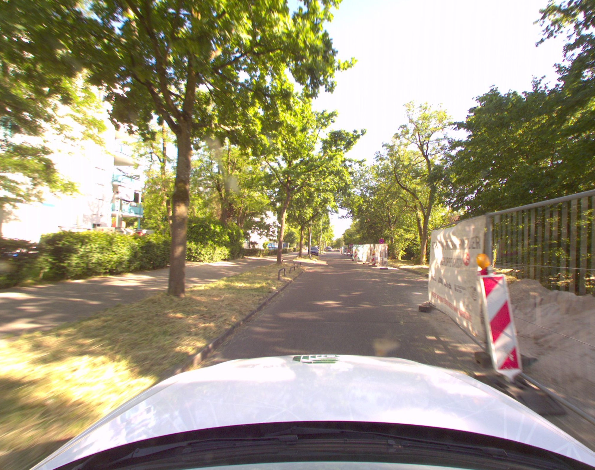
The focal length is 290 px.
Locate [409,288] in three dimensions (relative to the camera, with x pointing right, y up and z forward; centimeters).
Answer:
(438, -204, 1090)

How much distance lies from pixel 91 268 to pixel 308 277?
8.92 meters

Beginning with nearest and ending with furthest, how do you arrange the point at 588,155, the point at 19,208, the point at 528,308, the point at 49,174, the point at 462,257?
the point at 528,308
the point at 588,155
the point at 49,174
the point at 19,208
the point at 462,257

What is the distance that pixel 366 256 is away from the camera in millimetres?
28341

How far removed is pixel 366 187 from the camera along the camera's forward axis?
3361cm

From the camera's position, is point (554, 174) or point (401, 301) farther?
point (554, 174)

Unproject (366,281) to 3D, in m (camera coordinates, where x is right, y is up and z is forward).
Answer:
(3.11, -2.08, 12.69)

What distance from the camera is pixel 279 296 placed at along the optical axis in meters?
9.09

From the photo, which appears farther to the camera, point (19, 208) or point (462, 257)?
point (462, 257)

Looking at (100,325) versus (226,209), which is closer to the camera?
(100,325)

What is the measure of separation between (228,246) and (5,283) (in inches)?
632

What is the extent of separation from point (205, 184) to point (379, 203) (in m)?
22.5

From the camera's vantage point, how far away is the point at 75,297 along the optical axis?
278 inches

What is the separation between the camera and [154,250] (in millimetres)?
13234

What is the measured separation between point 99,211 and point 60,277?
66.4 ft

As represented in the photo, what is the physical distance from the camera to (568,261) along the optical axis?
1005 cm

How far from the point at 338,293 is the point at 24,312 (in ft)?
24.7

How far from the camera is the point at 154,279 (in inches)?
420

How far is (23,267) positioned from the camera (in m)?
7.99

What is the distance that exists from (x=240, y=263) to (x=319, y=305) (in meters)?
14.0

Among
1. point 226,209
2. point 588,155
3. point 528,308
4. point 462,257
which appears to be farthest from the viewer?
point 462,257

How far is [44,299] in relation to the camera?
6.78m

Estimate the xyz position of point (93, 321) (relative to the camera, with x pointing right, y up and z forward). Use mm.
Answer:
(-3400, -1424, 4961)
